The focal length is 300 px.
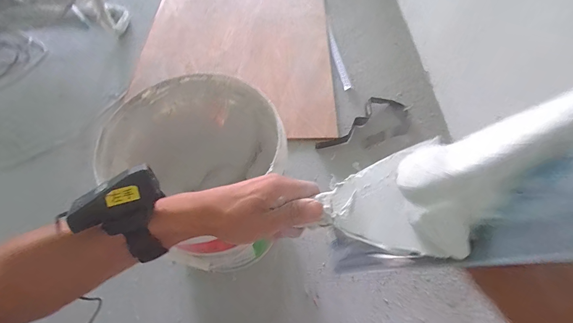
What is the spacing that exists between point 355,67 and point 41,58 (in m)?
1.215

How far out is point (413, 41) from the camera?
114.5 centimetres

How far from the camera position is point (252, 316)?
0.691 metres

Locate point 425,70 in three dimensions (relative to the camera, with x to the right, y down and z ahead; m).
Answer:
(0.487, -0.321, 1.057)

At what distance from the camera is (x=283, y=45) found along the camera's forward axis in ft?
3.703

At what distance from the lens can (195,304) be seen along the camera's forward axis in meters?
0.698

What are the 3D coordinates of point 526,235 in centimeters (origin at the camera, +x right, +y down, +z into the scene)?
(15.1, 4.7, 18.9)

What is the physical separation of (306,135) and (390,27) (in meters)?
0.631

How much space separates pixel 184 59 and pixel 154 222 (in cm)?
105.0

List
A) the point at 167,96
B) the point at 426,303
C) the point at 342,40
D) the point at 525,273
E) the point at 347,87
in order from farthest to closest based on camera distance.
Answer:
the point at 342,40
the point at 347,87
the point at 426,303
the point at 167,96
the point at 525,273

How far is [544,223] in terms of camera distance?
0.183 metres

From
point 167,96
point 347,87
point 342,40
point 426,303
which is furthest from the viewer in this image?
point 342,40

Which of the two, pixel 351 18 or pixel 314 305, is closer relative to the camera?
pixel 314 305

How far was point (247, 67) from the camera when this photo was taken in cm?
107.9

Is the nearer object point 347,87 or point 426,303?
point 426,303

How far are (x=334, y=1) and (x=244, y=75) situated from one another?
583mm

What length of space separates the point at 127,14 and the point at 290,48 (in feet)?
2.429

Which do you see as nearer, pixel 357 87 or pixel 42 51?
pixel 357 87

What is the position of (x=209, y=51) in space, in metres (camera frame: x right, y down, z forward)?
(-0.291, -0.415, 1.137)

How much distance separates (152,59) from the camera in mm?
1143

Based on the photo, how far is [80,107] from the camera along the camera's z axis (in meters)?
1.279

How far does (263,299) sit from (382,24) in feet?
3.628

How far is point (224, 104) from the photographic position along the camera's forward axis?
2.030ft
